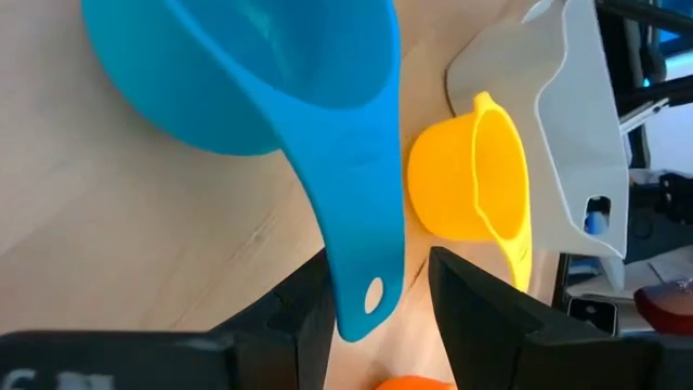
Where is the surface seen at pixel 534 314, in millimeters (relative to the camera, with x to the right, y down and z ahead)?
(34, 22, 65)

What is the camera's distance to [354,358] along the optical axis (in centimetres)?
17.0

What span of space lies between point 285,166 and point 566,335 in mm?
120

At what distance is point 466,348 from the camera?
8.0 centimetres

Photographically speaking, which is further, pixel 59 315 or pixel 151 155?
pixel 151 155

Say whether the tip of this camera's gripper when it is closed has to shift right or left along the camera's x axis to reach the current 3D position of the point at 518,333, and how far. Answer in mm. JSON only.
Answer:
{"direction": "right", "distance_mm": 19}

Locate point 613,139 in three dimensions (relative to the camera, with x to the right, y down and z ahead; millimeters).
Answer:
(255, -58, 336)

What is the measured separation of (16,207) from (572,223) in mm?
310

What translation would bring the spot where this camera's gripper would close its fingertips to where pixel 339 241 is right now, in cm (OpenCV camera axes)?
(-1.3, -0.9, -2.6)

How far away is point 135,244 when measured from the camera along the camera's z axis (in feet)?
0.347

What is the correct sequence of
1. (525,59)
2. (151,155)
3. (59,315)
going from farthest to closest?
1. (525,59)
2. (151,155)
3. (59,315)

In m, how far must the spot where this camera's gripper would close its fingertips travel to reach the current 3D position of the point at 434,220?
0.106

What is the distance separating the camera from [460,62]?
0.848ft

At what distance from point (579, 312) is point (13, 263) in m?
0.461

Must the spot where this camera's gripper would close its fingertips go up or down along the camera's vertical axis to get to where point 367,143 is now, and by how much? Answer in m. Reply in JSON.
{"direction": "up", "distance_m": 0.032}

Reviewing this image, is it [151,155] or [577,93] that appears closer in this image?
[151,155]

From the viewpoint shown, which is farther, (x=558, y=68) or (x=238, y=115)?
(x=558, y=68)

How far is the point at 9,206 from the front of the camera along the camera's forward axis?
8.6 cm

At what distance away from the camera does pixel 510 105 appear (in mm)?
236

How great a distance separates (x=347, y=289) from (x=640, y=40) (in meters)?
1.067

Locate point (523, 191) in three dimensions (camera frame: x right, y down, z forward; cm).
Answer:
(11.4, -0.5, 23.0)

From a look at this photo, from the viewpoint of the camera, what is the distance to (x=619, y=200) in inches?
12.68

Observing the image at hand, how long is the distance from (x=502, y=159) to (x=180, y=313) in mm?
208

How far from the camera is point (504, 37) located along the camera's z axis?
0.799 feet

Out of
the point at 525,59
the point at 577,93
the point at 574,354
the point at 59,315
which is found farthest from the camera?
the point at 577,93

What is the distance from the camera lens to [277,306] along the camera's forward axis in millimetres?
68

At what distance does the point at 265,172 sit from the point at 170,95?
53mm
